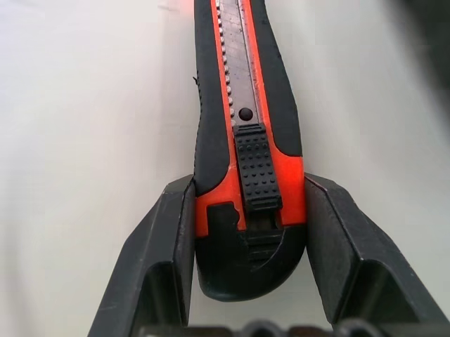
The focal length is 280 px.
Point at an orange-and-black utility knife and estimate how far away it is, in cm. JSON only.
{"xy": [249, 178], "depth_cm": 8.3}
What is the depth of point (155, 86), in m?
0.116
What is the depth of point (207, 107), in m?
0.092
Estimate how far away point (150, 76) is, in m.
0.118
